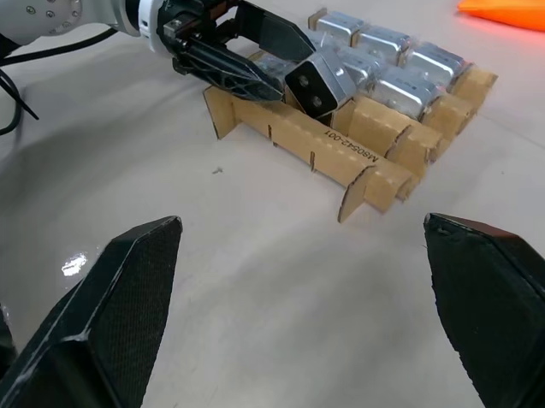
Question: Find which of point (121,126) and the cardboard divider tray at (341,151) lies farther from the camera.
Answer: Point (121,126) lies farther out.

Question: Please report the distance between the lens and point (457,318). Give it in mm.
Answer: It's 81 millimeters away.

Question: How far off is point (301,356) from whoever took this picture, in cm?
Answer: That's 19.5 centimeters.

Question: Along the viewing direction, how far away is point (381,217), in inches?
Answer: 9.6 inches or so.

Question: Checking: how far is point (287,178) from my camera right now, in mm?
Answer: 269 millimeters.

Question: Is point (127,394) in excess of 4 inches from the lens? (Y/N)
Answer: N

